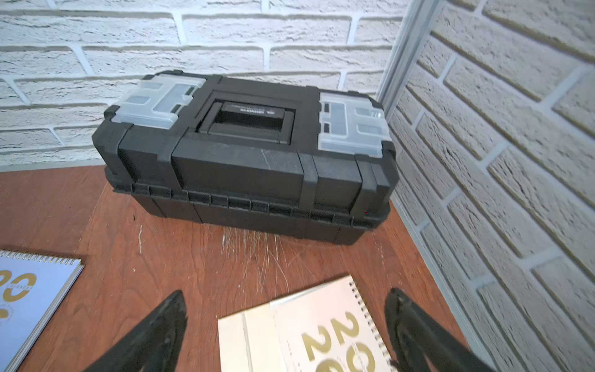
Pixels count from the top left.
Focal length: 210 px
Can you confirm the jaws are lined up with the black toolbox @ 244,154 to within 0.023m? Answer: Nope
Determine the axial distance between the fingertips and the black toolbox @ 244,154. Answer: 7.0in forward.
